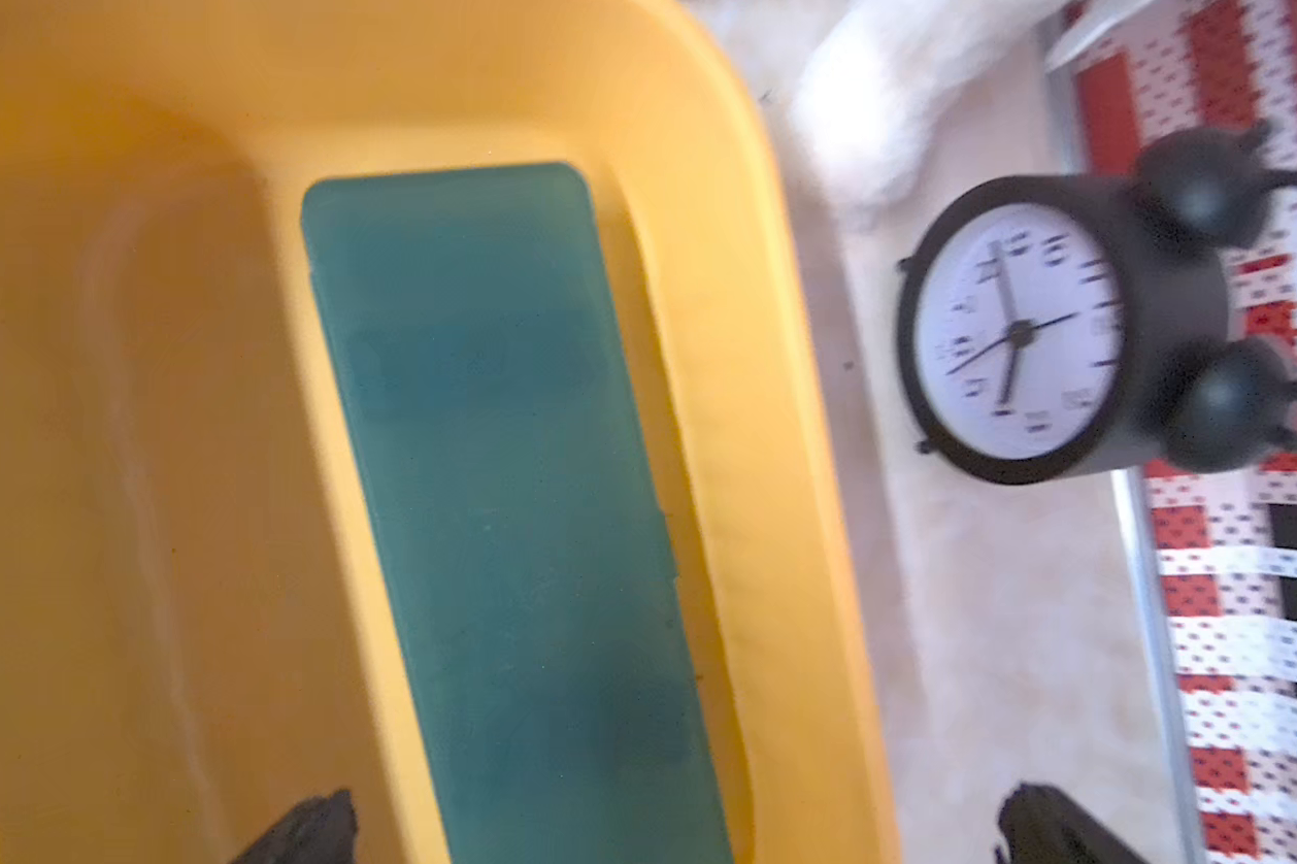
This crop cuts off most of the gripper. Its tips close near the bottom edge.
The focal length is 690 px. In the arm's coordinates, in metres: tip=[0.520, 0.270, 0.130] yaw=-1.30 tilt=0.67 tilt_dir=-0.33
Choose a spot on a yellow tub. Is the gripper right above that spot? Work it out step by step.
Yellow tub: at (77, 111)
Going straight down, the gripper lands at: (534, 699)
Gap right in the picture ≈ -0.096 m
Gap up in the picture ≈ 0.116 m
Picture right, in the arm's axes = (cos(yaw), sin(yaw)) = (cos(-1.30), sin(-1.30)) = (0.267, -0.964)
Picture up, in the arm's axes = (-sin(yaw), cos(yaw)) = (0.964, 0.267)
Move = gap right × picture right + gap up × picture up = -0.096 × (0.267, -0.964) + 0.116 × (0.964, 0.267) = (0.086, 0.124) m
New position = tip + move = (0.520, 0.270) + (0.086, 0.124) = (0.606, 0.394) m
Length of the move = √(0.086² + 0.124²) = 0.151 m
Lined up (within 0.02 m)? 0.151 ≥ 0.02, so no
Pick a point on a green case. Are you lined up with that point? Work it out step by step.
Green case: at (462, 288)
Going straight down, the gripper lands at: (534, 699)
Gap right in the picture ≈ -0.022 m
Gap up in the picture ≈ 0.094 m
Picture right, in the arm's axes = (cos(yaw), sin(yaw)) = (cos(-1.30), sin(-1.30)) = (0.267, -0.964)
Picture up, in the arm's axes = (-sin(yaw), cos(yaw)) = (0.964, 0.267)
Move = gap right × picture right + gap up × picture up = -0.022 × (0.267, -0.964) + 0.094 × (0.964, 0.267) = (0.085, 0.046) m
New position = tip + move = (0.520, 0.270) + (0.085, 0.046) = (0.605, 0.316) m
Length of the move = √(0.085² + 0.046²) = 0.097 m
Lined up (within 0.02 m)? 0.097 ≥ 0.02, so no
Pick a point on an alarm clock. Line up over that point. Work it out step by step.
Alarm clock: at (1073, 365)
Going straight down, the gripper lands at: (534, 699)
Gap right in the picture ≈ 0.143 m
Gap up in the picture ≈ 0.084 m
Picture right, in the arm's axes = (cos(yaw), sin(yaw)) = (cos(-1.30), sin(-1.30)) = (0.267, -0.964)
Picture up, in the arm's axes = (-sin(yaw), cos(yaw)) = (0.964, 0.267)
Move = gap right × picture right + gap up × picture up = 0.143 × (0.267, -0.964) + 0.084 × (0.964, 0.267) = (0.119, -0.115) m
New position = tip + move = (0.520, 0.270) + (0.119, -0.115) = (0.639, 0.155) m
Length of the move = √(0.119² + (-0.115)²) = 0.165 m
Lined up before moving (within 0.02 m)? 0.165 ≥ 0.02, so no
